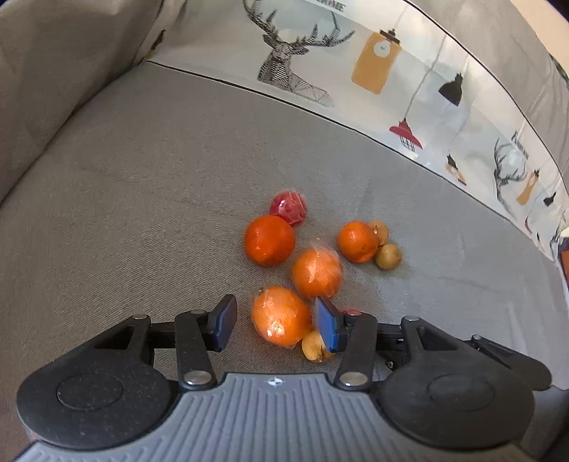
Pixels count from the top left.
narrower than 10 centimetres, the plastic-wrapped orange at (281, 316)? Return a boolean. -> true
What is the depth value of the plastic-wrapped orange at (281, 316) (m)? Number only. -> 0.162
